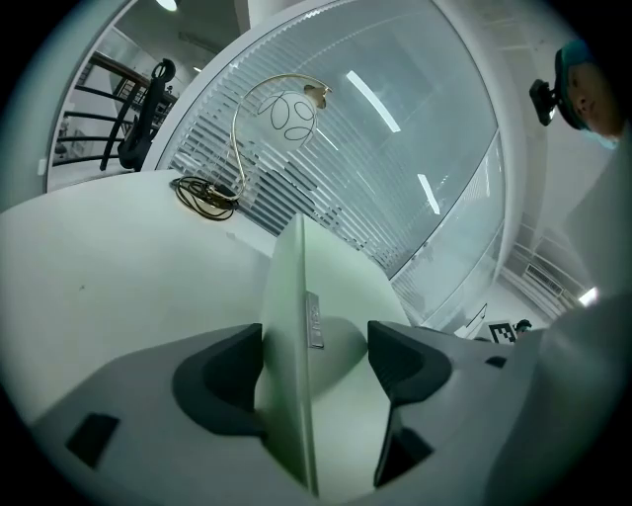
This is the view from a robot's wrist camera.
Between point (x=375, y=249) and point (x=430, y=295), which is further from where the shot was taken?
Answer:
For point (x=430, y=295) versus point (x=375, y=249), the deeper object is point (x=430, y=295).
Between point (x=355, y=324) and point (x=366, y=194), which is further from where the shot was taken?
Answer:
For point (x=366, y=194) versus point (x=355, y=324), the deeper object is point (x=366, y=194).
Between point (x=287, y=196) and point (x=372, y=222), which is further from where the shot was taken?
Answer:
For point (x=372, y=222) versus point (x=287, y=196), the deeper object is point (x=372, y=222).
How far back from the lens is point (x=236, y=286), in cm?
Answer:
Point (x=236, y=286) appears at a camera distance of 19.9 centimetres.
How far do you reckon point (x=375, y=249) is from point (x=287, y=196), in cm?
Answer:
Between point (x=375, y=249) and point (x=287, y=196), the distance is 42.2 centimetres.
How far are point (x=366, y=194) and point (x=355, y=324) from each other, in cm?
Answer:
The estimated distance from point (x=355, y=324) to point (x=366, y=194) is 49.6 centimetres.
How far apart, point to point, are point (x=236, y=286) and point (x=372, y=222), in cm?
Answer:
distance from point (x=236, y=286) to point (x=372, y=222) is roughly 51.4 centimetres
